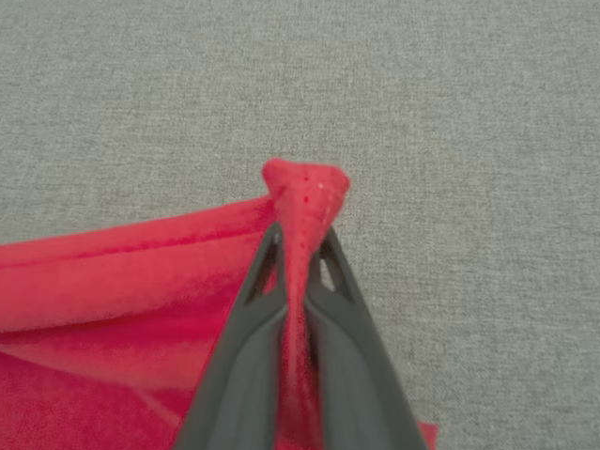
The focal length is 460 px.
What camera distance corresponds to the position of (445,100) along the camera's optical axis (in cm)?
20.5

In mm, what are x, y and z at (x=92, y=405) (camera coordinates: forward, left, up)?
(158, 70, -61)

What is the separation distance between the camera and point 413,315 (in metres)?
0.164

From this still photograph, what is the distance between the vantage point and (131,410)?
15.2 cm

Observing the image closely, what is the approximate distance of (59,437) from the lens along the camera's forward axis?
15.5cm

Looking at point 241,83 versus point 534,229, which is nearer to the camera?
point 534,229

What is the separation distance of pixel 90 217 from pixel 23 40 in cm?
12.8

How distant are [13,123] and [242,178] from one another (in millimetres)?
117

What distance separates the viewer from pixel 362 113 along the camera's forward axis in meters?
0.204

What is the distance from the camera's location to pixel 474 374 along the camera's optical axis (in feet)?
0.512

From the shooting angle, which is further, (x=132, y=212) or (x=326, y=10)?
(x=326, y=10)

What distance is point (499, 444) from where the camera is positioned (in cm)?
14.8

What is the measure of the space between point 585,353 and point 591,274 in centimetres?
2.9

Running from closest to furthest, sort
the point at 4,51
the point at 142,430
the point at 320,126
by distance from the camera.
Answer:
1. the point at 142,430
2. the point at 320,126
3. the point at 4,51

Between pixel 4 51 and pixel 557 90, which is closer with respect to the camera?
pixel 557 90

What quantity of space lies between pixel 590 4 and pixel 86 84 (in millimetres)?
259

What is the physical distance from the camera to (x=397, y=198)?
0.184 meters

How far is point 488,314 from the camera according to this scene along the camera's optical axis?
16.4 centimetres

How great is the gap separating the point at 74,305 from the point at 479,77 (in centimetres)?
19.3

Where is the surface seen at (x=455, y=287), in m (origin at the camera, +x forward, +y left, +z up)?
(0.168, -0.055, -0.022)

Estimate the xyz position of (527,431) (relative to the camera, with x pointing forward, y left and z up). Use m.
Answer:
(0.149, -0.070, -0.064)

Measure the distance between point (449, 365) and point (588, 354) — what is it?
46mm

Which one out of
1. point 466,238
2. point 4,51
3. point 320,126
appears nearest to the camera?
point 466,238
